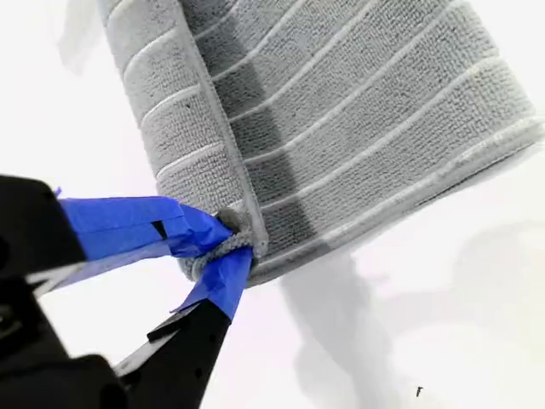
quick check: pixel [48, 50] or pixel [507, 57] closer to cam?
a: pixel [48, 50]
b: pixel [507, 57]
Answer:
b
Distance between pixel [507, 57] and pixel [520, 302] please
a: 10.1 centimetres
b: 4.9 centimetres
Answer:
a
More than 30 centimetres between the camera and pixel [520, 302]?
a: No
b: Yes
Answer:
a
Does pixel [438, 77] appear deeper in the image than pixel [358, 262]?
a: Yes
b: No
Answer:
b
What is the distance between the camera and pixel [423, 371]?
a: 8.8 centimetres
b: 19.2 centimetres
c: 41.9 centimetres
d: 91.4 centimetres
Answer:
b
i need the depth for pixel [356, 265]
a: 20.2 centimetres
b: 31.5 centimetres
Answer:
a
